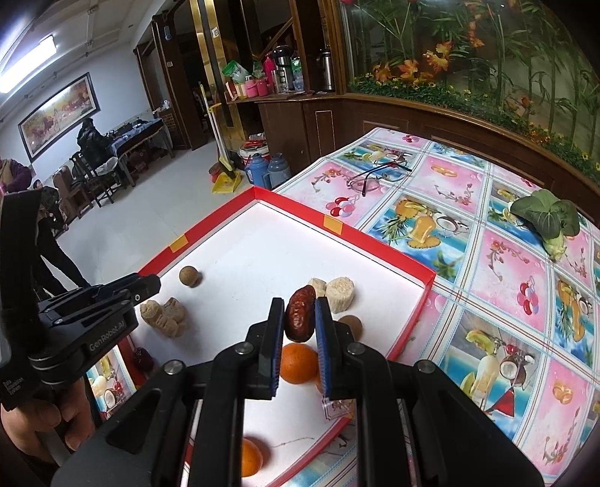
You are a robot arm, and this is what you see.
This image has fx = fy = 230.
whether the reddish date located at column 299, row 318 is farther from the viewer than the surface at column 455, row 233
no

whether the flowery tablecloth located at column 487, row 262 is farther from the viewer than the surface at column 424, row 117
no

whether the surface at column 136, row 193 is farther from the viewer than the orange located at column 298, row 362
yes

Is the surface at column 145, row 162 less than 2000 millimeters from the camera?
no

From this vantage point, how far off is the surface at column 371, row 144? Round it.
Close to 44 centimeters.

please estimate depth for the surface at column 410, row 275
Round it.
Its depth is about 21 centimeters.

